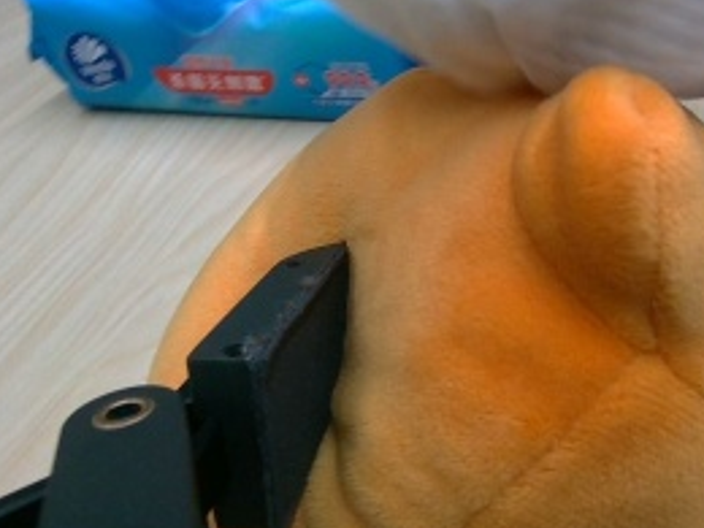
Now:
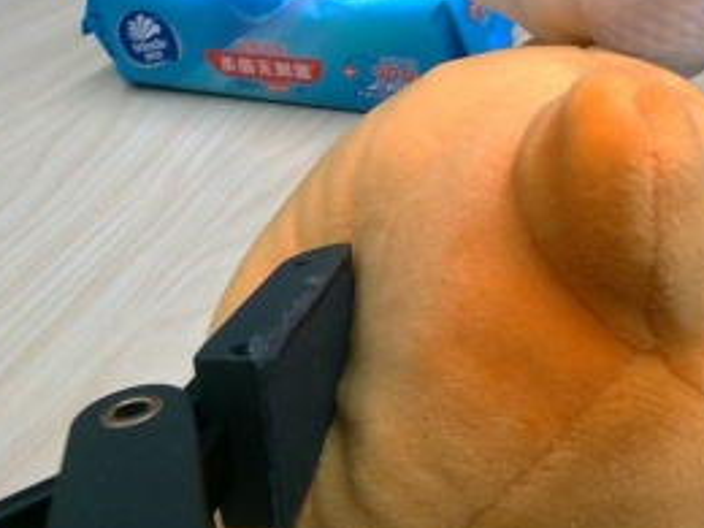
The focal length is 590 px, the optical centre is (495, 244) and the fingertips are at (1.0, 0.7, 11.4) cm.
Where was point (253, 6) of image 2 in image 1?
[194, 20]
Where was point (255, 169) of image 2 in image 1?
[210, 188]
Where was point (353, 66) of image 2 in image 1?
[303, 74]
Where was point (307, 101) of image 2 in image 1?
[263, 113]
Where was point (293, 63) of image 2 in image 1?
[243, 75]
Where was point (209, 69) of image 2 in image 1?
[160, 87]
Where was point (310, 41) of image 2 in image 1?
[256, 52]
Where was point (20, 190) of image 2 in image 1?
out of view
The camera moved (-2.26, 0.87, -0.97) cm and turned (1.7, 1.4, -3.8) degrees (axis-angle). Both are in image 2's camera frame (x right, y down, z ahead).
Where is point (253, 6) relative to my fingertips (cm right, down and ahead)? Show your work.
In image 1: (194, 20)
Lens distortion: small
Corrected for the turn = (194, 20) rotated by (-1.7, -1.4, 3.8) degrees = (194, 17)
Disparity in x = 194 − 253 = -59 px
Pixels from centre = 194 − 495 = -301 px
Depth = (focal length × move right − pixels from centre × move ahead) / disparity = (590 × (-2.26) − (-301) × (-0.97)) / (-59) = (-1333.4 − 291.97) / (-59) = -1625.37 / (-59) = 27.5 cm
Right of the camera ≈ -11.4 cm
Down from the camera ≈ -11.2 cm
From the fingertips = (right, down, depth) − fingertips = (-11.4, -11.2, 27.5) − (1.0, 0.7, 11.4) = (-12.4, -11.9, 16.1) cm
If I closed now, would that point be between the fingertips? no
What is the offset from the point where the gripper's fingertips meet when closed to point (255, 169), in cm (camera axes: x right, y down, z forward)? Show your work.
In image 1: (210, 188)
Lens distortion: small
Corrected for the turn = (210, 188) rotated by (-1.7, -1.4, 3.8) degrees = (197, 186)
Disparity in x = 197 − 255 = -58 px
Pixels from centre = 197 − 495 = -298 px
Depth = (focal length × move right − pixels from centre × move ahead) / disparity = (590 × (-2.26) − (-298) × (-0.97)) / (-58) = (-1333.4 − 289.06) / (-58) = -1622.46 / (-58) = 28.0 cm
Right of the camera = (x − centre x) × depth / focal length = (255 − 495) × 28.0 / 590 = -11.4 cm
Down from the camera = (y − centre y) × depth / focal length = (169 − 244) × 28.0 / 590 = -3.6 cm
From the fingertips = (right, down, depth) − fingertips = (-11.4, -3.6, 28.0) − (1.0, 0.7, 11.4) = (-12.4, -4.3, 16.6) cm
If I closed now, would that point be between the fingertips? no
